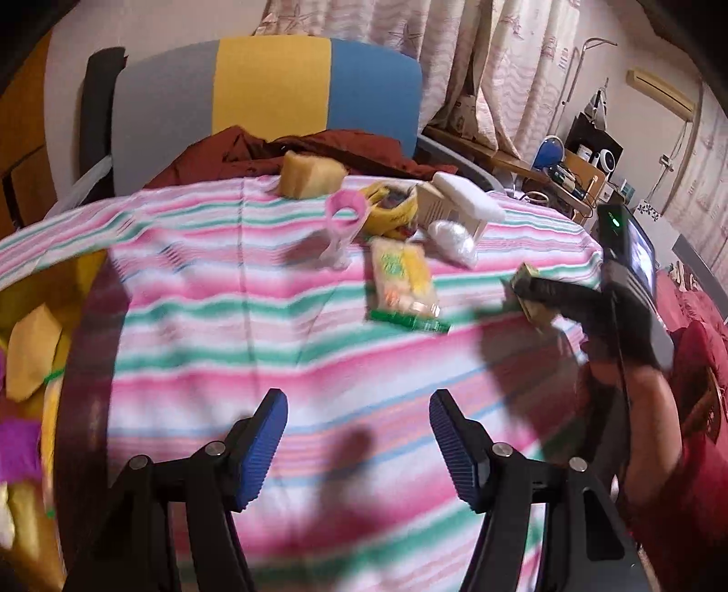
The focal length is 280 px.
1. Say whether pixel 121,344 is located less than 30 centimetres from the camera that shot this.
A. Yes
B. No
A.
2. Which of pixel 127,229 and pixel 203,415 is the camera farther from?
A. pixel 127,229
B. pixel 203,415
A.
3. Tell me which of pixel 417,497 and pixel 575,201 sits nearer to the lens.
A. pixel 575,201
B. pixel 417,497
B.
